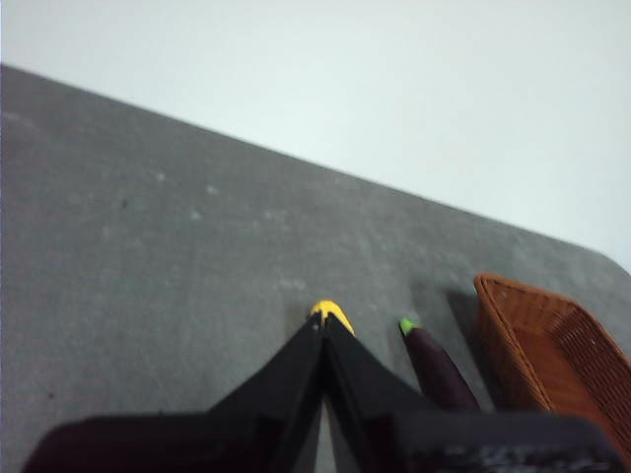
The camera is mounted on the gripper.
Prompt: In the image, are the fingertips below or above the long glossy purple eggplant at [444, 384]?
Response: The fingertips appear above the long glossy purple eggplant at [444, 384] in the image.

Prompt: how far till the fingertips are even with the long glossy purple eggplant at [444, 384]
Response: That'd be 239 mm.

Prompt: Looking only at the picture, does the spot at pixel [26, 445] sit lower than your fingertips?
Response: Yes.

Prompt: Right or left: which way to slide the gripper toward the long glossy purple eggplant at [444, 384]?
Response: It's right for the long glossy purple eggplant at [444, 384].

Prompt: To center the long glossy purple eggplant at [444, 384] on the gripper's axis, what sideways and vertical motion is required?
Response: The in-plane displacement from the gripper axis to the long glossy purple eggplant at [444, 384] amounts to 116 mm to the right and 212 mm down.

